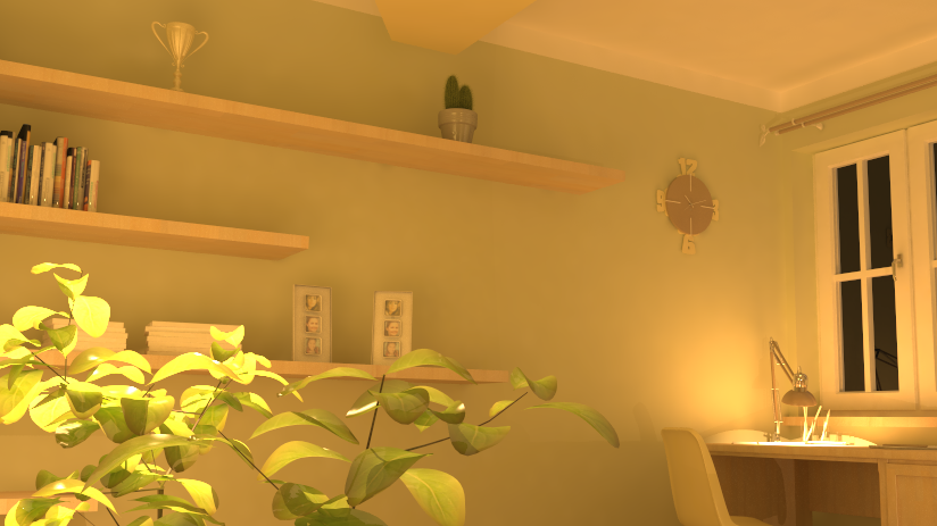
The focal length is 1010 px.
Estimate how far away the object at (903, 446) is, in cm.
359.8
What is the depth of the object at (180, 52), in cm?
323.0
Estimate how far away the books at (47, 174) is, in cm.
296.4
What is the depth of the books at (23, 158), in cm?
293.4
